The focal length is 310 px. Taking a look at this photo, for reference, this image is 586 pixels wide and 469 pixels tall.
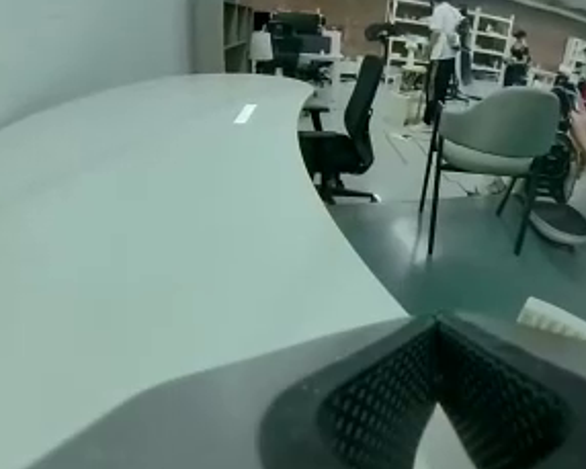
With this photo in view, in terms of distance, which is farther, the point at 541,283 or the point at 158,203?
the point at 541,283

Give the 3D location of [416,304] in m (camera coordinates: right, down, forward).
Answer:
(0.440, 0.276, 1.112)

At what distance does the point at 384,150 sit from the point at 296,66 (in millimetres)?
1475

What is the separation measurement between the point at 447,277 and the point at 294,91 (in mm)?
974

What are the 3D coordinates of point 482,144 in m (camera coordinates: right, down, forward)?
(0.643, -0.305, 0.907)

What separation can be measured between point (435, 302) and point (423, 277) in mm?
138

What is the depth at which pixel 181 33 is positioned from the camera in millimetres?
1202

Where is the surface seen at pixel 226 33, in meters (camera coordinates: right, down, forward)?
(-0.407, -0.970, 1.454)

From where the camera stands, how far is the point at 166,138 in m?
0.415

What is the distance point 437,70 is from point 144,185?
11.092ft

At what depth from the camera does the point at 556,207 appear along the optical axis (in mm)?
1280

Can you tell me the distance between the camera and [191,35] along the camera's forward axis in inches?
50.56

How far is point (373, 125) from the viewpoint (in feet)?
11.573

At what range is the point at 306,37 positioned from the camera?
3391 millimetres

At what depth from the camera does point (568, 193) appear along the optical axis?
129.3 cm

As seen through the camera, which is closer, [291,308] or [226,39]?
[291,308]

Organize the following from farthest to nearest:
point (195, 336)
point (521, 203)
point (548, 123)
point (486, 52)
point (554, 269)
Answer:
point (486, 52)
point (521, 203)
point (554, 269)
point (548, 123)
point (195, 336)

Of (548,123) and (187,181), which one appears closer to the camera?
(187,181)

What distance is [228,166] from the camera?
340 millimetres

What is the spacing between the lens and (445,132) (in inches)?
39.88

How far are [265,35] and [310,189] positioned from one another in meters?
2.020

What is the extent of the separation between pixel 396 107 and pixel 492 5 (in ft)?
10.136

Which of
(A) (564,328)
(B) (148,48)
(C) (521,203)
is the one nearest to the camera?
(A) (564,328)
